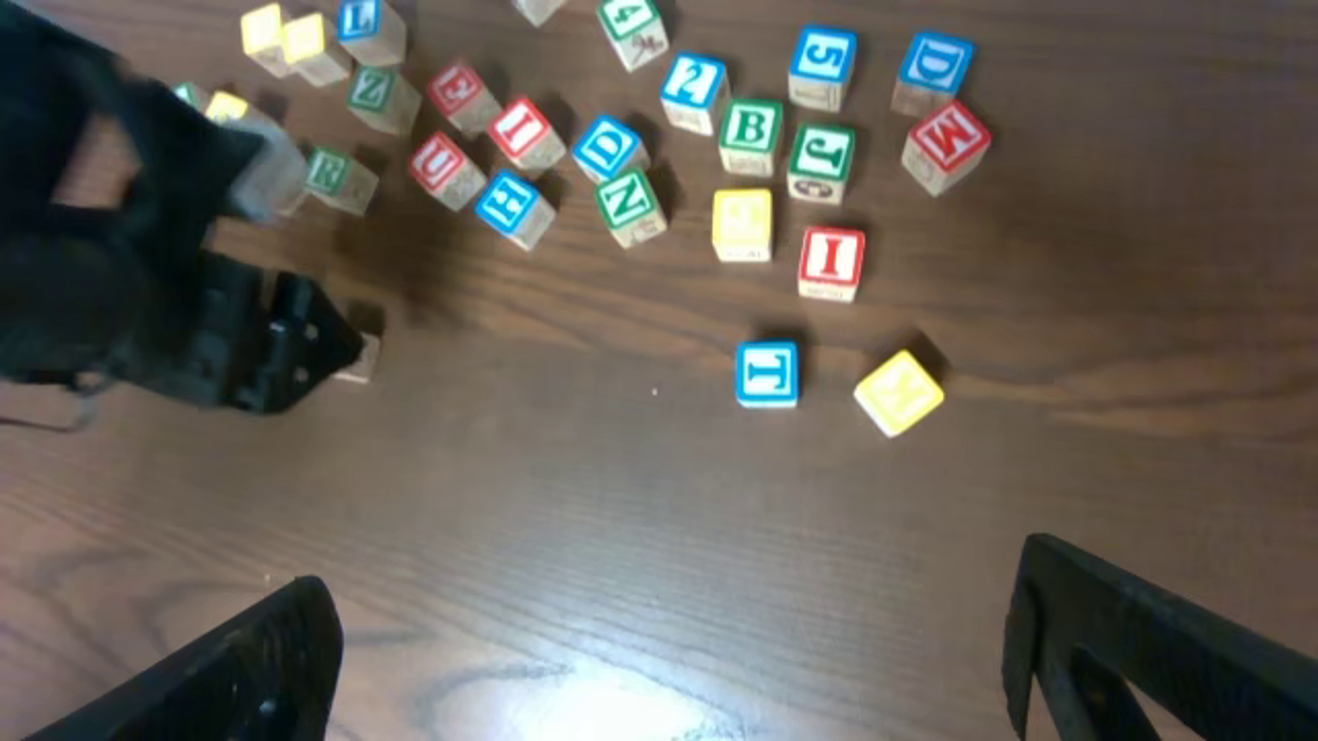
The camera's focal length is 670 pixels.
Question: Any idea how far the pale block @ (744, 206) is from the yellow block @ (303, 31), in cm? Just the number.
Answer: 32.4

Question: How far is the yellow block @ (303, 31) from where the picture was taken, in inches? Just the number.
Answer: 17.3

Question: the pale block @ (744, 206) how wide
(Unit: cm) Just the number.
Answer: 3.0

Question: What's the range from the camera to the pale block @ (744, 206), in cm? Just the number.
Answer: 35.4

